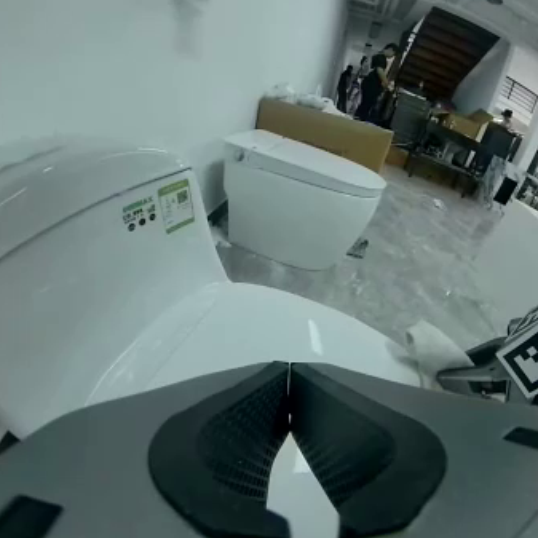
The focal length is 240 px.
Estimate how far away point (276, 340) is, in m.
0.309
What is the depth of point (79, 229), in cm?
20.5
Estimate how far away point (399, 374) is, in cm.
29.9
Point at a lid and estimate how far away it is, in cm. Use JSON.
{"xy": [276, 154], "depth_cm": 93.2}
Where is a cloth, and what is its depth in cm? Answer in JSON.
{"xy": [436, 353], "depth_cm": 28.9}
